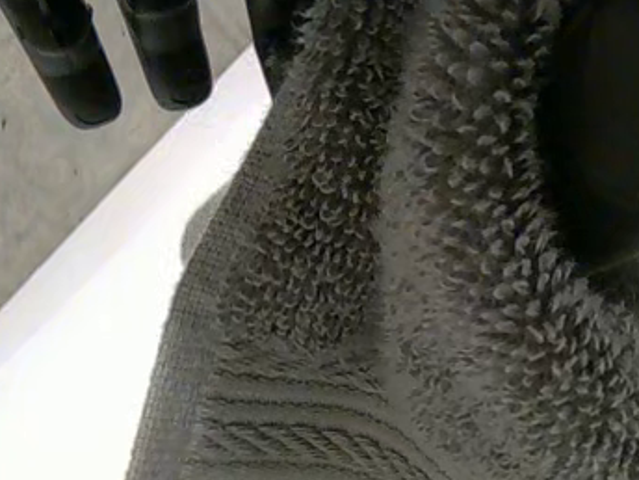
The surface at x=45, y=477 has a depth from the camera of 0.394 meters.
Looking through the camera, the surface at x=155, y=222 is about 0.555 meters away.
The estimated distance from the surface at x=45, y=343 to the surface at x=45, y=477 is 0.132 meters.
Seen from the camera, the surface at x=45, y=343 lies at a depth of 0.506 meters.
The surface at x=0, y=330 sits 0.616 meters from the camera.
The camera sees the surface at x=112, y=378 at a depth of 0.427 meters.
The surface at x=17, y=322 sits 0.594 meters from the camera.
